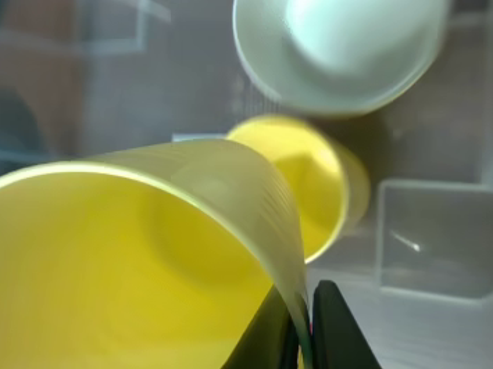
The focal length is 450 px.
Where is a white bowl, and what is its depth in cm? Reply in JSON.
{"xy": [342, 2], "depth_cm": 29.7}
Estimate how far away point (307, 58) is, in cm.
30.1
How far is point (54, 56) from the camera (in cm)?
37.5
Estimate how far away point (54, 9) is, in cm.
37.3
